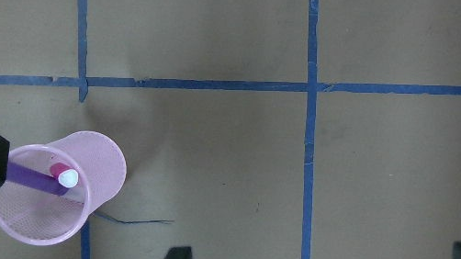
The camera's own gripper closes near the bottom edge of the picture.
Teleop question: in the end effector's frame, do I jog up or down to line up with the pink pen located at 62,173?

down

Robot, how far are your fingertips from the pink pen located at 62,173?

32.1 centimeters

